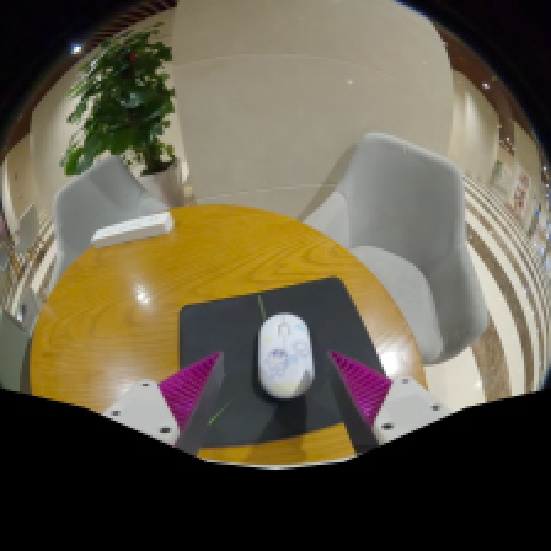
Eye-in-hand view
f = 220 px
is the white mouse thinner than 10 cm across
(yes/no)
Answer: Yes
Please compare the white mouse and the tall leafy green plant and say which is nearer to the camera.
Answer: The white mouse
